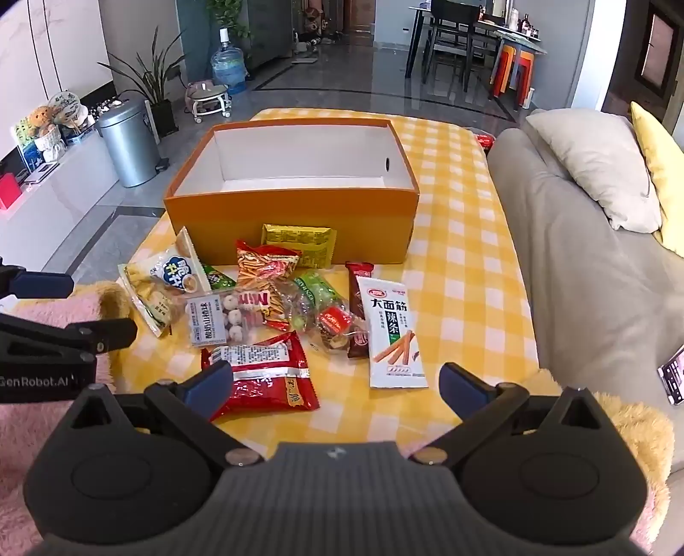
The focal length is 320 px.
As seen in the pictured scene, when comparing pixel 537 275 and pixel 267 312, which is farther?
pixel 537 275

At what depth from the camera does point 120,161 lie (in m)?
1.162

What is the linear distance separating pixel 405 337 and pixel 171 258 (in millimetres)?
273

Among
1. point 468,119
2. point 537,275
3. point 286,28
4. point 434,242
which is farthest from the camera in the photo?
point 286,28

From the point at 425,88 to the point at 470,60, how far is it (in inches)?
22.88

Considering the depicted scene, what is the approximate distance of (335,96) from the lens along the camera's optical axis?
1.999 m

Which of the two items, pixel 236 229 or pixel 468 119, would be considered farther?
pixel 468 119

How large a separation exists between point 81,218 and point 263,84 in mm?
1879

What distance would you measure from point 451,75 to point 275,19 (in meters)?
1.920

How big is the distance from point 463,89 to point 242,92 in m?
1.899

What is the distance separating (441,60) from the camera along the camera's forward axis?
9.801 ft

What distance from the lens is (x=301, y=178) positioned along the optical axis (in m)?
0.535

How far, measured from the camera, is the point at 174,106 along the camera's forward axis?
1867 millimetres

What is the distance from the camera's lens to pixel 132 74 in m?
1.314

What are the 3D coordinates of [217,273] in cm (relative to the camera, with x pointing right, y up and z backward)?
(-14.6, 1.9, -37.4)

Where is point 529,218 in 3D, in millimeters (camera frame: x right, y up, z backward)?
(436, 162, -624)

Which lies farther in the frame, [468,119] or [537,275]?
[468,119]

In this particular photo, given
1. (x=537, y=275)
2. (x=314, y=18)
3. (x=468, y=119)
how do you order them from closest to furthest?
1. (x=537, y=275)
2. (x=468, y=119)
3. (x=314, y=18)

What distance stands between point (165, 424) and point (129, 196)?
1.545 m

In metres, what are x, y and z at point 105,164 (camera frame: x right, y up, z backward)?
(-1.158, 0.625, -1.205)

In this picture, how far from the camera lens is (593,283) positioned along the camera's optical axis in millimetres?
426

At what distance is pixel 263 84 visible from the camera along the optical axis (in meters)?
2.258

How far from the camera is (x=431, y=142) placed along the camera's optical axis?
0.651m
